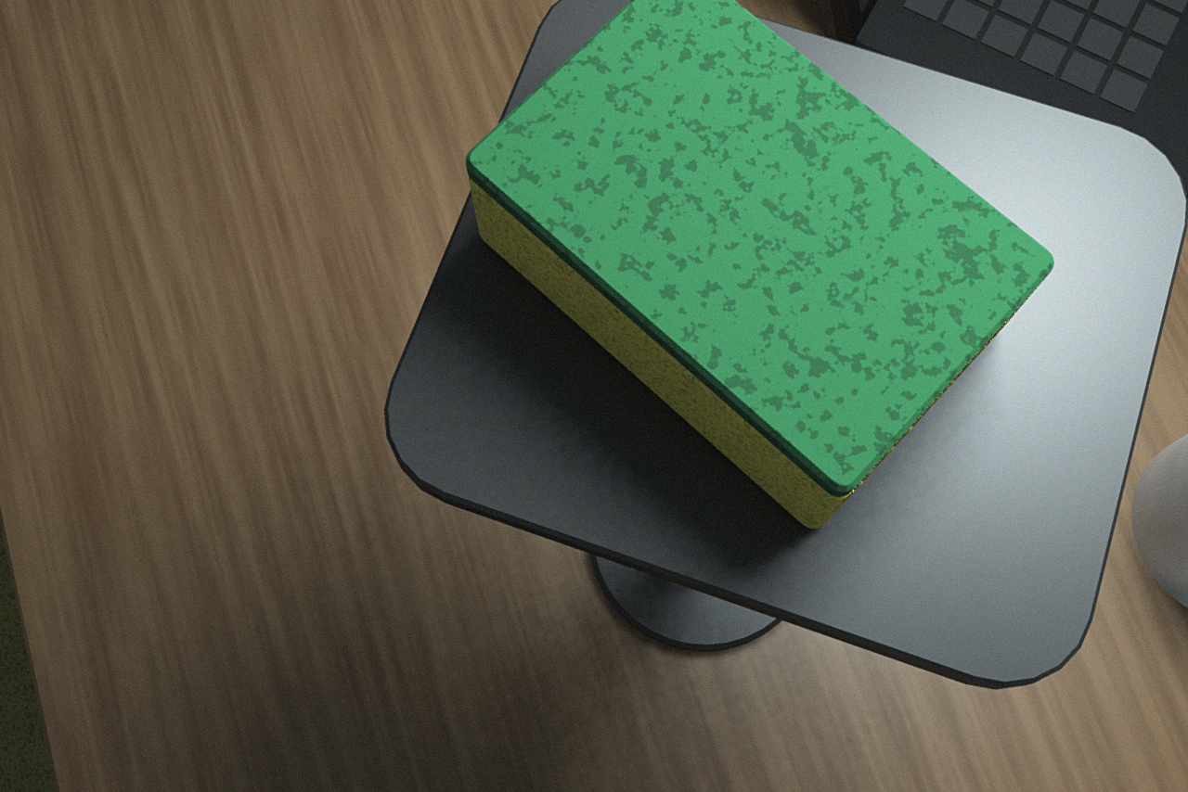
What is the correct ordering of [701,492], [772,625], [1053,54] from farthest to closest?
[1053,54] → [772,625] → [701,492]

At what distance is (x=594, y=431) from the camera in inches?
11.13

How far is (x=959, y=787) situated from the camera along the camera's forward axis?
51.7 centimetres

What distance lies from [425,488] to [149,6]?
42.7 centimetres

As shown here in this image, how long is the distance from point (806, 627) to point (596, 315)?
0.077 metres

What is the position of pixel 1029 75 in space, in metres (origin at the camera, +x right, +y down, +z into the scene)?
(0.193, -0.142, 0.595)

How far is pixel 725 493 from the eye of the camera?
279 mm

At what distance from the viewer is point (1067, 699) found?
1.729ft

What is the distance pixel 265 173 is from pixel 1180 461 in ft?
1.301

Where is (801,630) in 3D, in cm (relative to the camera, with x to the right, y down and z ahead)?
(8.3, 9.3, 53.5)

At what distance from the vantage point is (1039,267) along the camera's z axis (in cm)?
25.4

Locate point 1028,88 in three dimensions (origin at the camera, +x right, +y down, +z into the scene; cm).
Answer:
(19.2, -13.6, 59.3)

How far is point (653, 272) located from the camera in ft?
0.833

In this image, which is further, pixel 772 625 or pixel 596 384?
pixel 772 625

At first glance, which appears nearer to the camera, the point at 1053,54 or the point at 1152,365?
the point at 1152,365

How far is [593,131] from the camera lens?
0.263m

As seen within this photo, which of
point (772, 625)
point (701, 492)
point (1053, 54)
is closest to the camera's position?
point (701, 492)

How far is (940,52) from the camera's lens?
598 mm

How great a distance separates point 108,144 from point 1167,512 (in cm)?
47.0

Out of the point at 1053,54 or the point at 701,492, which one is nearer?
the point at 701,492

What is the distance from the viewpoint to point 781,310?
0.826ft

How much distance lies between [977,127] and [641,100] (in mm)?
87

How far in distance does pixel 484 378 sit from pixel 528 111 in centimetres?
5.8
